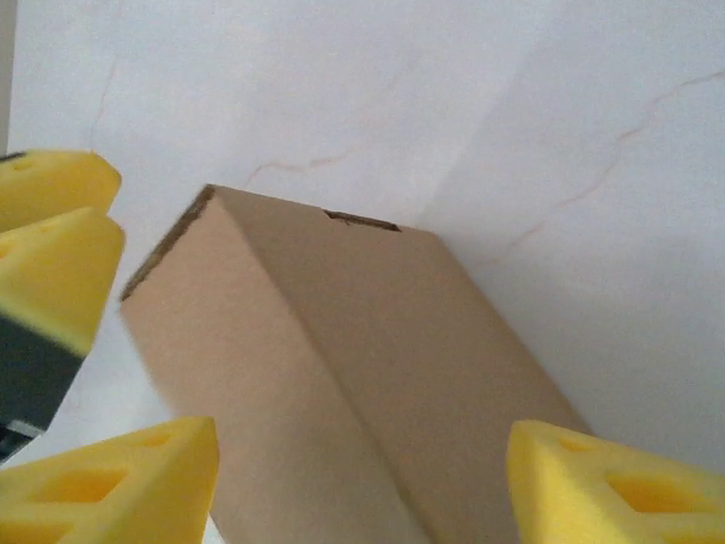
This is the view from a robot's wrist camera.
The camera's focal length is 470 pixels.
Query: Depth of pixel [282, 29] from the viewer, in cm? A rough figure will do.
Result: 31cm
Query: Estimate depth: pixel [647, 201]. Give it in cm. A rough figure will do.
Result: 21cm
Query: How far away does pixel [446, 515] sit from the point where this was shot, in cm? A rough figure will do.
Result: 10cm
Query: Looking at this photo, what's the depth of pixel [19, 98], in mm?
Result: 517mm
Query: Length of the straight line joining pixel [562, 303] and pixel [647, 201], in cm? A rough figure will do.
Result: 6cm
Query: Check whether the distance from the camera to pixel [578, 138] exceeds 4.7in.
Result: Yes
